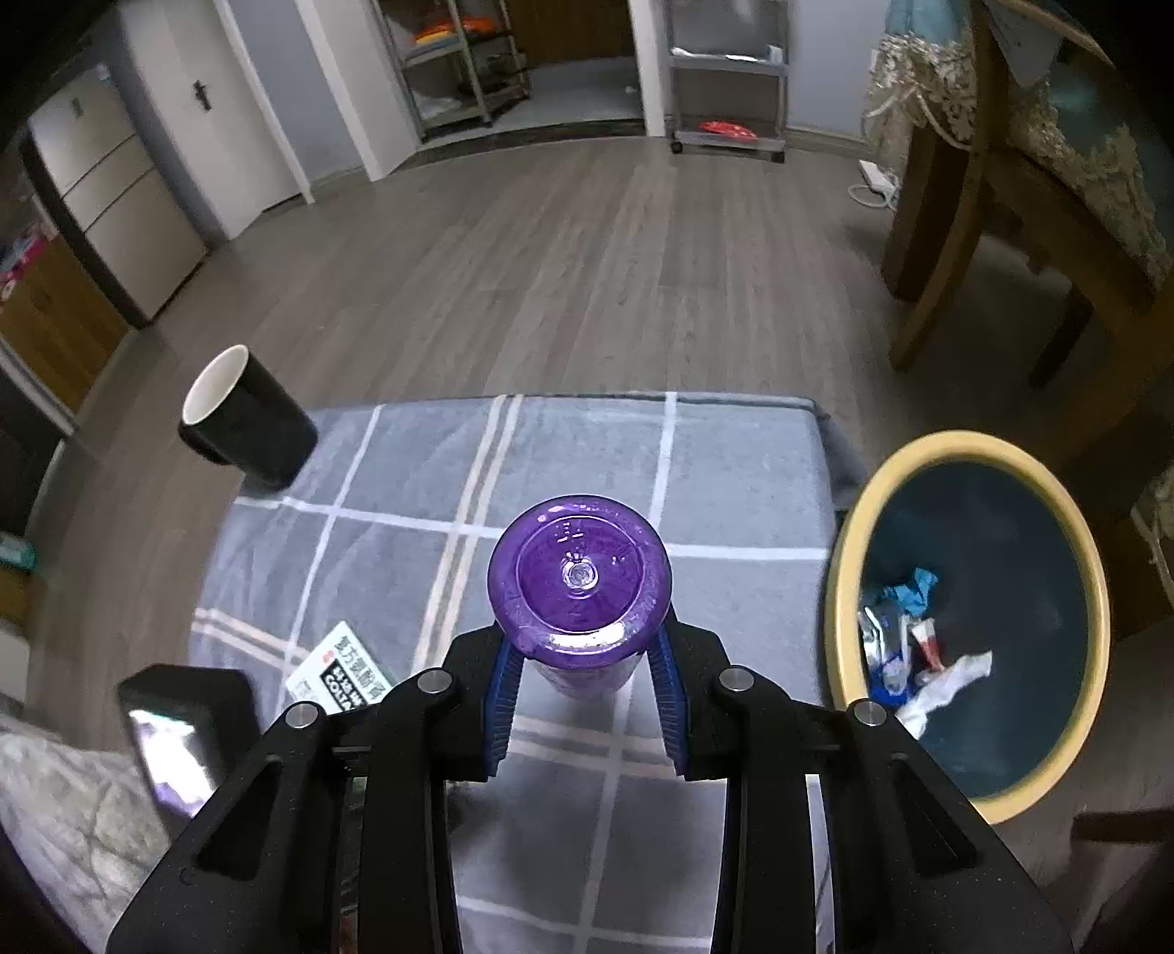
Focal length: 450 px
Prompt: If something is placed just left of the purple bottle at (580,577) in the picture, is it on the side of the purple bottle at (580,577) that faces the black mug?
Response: yes

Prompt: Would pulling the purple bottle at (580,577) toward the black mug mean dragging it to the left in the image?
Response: yes

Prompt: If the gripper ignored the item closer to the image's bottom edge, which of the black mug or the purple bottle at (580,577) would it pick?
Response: the black mug

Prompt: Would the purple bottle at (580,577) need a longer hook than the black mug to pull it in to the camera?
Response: no

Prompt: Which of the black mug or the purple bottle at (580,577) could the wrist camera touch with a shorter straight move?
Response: the purple bottle

